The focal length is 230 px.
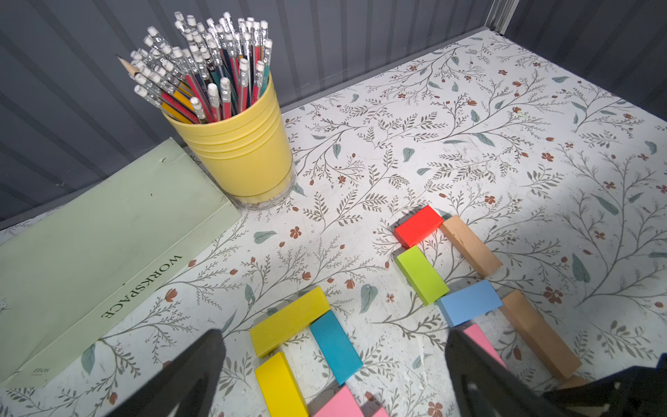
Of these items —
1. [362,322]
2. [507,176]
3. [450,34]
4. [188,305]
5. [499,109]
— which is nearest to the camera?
[362,322]

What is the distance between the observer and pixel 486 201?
1.087ft

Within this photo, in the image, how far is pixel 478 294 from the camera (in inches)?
10.21

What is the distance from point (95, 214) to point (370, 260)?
0.376m

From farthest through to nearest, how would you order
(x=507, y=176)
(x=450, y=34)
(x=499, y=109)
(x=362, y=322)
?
1. (x=450, y=34)
2. (x=499, y=109)
3. (x=507, y=176)
4. (x=362, y=322)

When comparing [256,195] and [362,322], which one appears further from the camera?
[256,195]

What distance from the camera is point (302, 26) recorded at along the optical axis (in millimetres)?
413

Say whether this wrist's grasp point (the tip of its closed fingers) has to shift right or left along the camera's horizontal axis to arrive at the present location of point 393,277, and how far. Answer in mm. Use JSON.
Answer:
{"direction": "right", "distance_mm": 74}

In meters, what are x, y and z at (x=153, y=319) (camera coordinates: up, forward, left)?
(-0.129, 0.284, 0.220)

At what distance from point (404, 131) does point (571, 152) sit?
0.837 ft

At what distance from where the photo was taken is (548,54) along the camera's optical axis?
539mm

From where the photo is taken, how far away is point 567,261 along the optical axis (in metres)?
0.284

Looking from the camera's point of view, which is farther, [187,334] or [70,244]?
[70,244]

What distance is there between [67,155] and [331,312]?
49.5 centimetres

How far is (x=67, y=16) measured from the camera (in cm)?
28.7

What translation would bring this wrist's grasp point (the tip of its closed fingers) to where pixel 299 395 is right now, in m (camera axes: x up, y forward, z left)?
(-0.120, 0.131, 0.033)

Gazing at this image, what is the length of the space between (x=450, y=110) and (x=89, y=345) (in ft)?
2.013

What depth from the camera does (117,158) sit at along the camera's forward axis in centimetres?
42.6

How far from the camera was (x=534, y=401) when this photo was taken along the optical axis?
0.060 m

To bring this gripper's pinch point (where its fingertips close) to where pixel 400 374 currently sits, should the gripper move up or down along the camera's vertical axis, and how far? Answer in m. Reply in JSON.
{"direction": "down", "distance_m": 0.110}

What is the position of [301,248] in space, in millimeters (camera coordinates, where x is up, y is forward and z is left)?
(-53, 316, 43)

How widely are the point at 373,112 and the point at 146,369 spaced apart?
0.477 metres

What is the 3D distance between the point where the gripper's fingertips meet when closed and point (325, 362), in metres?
0.187

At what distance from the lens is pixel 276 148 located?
0.916ft

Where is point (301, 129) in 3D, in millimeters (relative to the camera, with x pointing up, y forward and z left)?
(134, 432, 59)

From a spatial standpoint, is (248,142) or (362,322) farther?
(362,322)

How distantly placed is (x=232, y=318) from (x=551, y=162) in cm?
49.6
